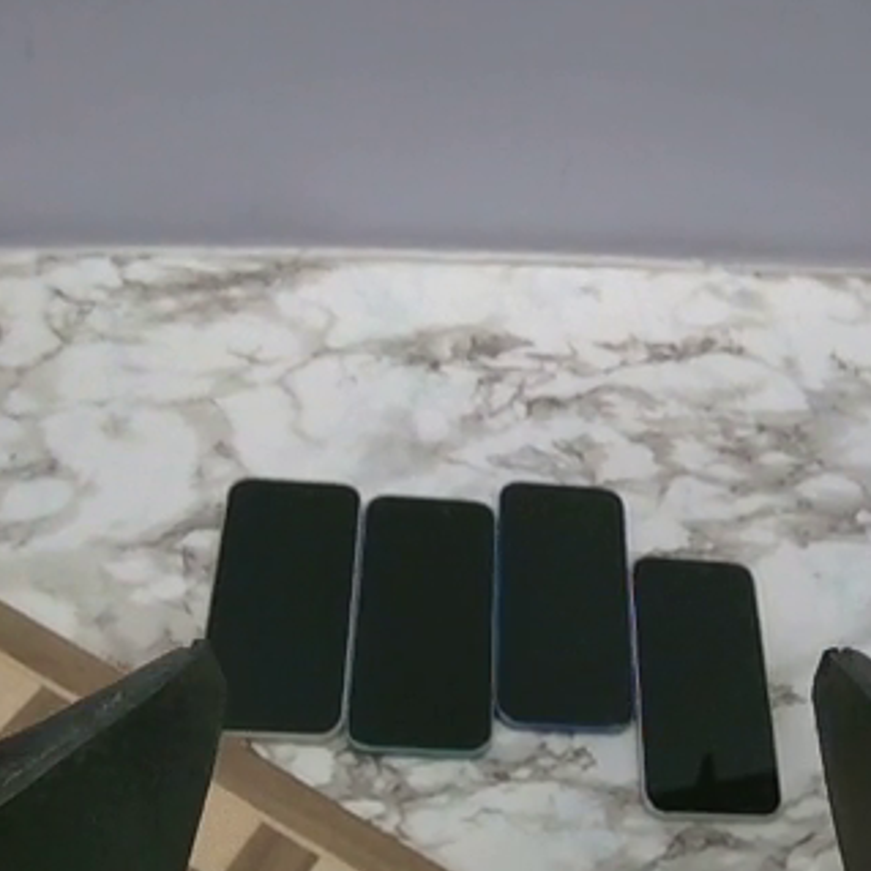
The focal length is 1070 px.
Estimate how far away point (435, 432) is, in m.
0.625
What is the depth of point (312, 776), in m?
0.499
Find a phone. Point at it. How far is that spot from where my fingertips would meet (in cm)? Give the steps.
Where the fingertips would meet: at (515, 678), depth ~ 14.9 cm
Phone: at (708, 760), depth ~ 53.2 cm
Forward = object depth - fingertip depth = 53.2 - 14.9 = 38.3 cm
Right of the fingertips ~ 7.9 cm
Down from the fingertips ~ 8.9 cm
Distance = sqrt(forward**2 + right**2 + down**2) = sqrt(38.3**2 + 7.9**2 + 8.9**2) = 40.1 cm
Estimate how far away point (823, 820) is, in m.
0.533
